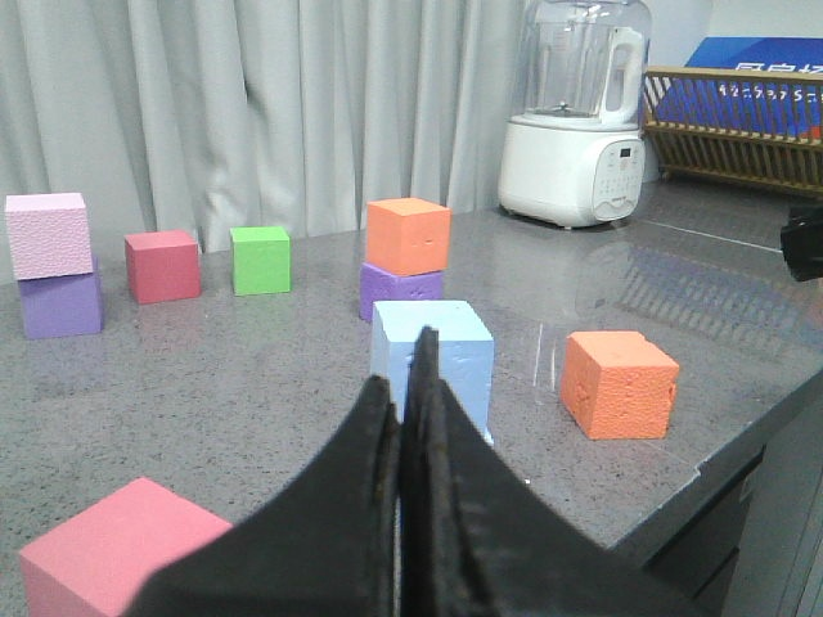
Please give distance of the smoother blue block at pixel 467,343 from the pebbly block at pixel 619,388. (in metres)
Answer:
0.174
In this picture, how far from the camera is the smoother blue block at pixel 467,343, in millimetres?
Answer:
335
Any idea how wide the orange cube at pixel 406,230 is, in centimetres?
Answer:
8.0
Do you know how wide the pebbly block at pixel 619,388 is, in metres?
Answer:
0.085
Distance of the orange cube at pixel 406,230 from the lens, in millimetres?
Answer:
589
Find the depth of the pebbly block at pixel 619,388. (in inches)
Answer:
17.9
